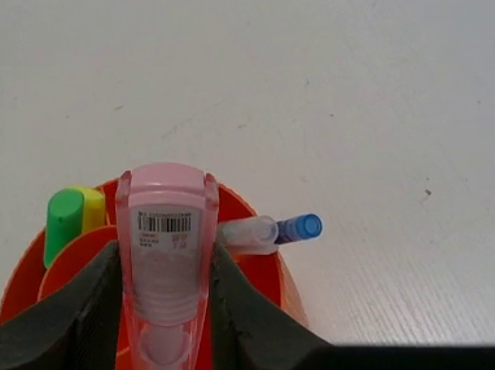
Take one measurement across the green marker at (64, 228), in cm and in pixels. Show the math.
True span ≈ 1.5 cm
Edges: (47, 227), (81, 230)
Span in pixels = √((81 − 47)² + (230 − 227)²) = 34 px
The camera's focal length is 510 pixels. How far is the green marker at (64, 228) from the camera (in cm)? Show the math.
Depth = focal length × true span / span in pixels = 510 × 1.5 / 34 = 22.5 cm
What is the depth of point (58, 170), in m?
0.43
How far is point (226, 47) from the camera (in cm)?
43.6
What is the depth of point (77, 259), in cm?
23.8
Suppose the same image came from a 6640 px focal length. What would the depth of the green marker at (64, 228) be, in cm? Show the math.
Depth = focal length × true span / span in pixels = 6640 × 1.5 / 34 = 292.9 cm
